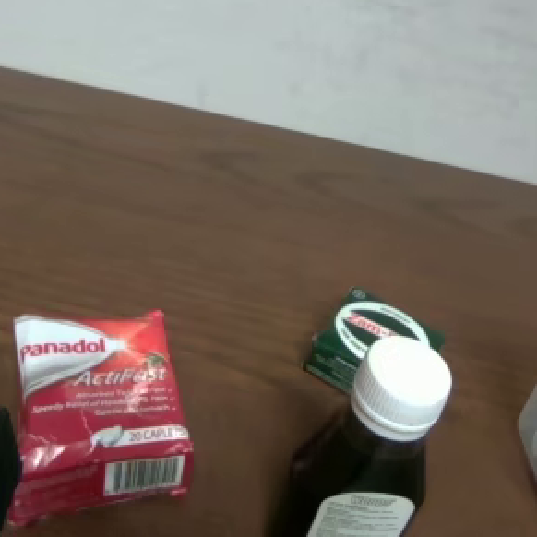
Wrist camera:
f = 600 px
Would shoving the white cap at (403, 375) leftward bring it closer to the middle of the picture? yes
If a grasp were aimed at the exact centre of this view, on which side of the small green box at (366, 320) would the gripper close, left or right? left
